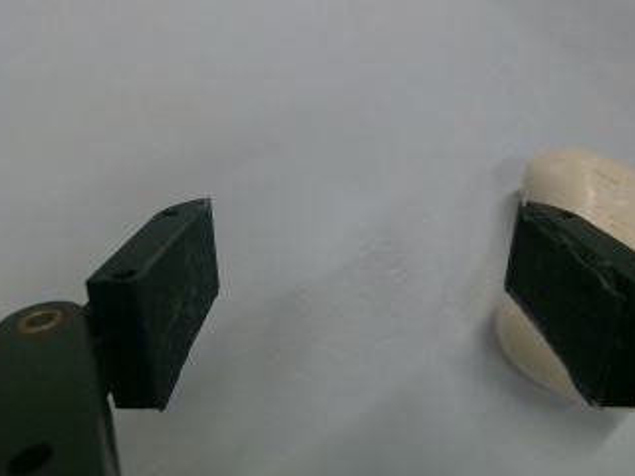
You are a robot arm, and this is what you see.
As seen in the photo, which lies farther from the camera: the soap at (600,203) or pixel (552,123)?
pixel (552,123)
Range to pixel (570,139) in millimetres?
about 200 mm
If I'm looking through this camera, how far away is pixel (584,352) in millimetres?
about 79 mm
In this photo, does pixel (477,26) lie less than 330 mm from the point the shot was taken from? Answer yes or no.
yes
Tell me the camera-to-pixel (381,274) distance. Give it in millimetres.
about 151 mm
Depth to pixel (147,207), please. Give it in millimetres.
about 151 mm
